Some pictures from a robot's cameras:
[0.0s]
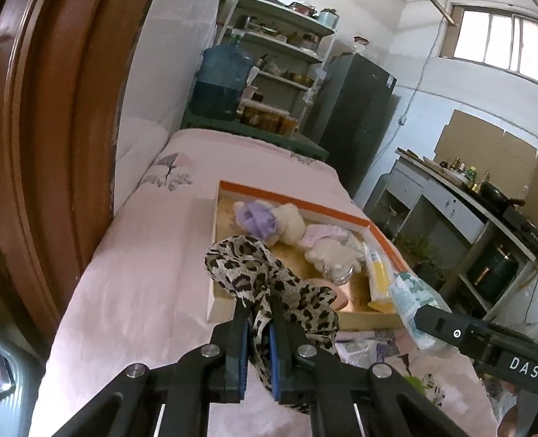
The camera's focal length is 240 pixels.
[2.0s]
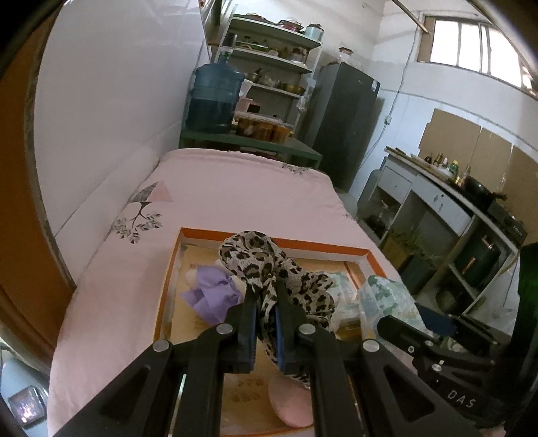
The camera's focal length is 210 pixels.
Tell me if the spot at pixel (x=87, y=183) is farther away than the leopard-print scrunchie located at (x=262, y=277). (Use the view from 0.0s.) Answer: yes
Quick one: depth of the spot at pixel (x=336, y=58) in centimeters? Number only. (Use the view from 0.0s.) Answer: 205.4
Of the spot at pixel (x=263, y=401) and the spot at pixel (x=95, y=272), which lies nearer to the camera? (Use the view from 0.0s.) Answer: spot at pixel (x=263, y=401)
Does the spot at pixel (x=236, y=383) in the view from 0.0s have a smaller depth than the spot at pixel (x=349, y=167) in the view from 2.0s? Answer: yes
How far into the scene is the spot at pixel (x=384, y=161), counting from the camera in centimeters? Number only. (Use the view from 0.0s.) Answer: 230.8
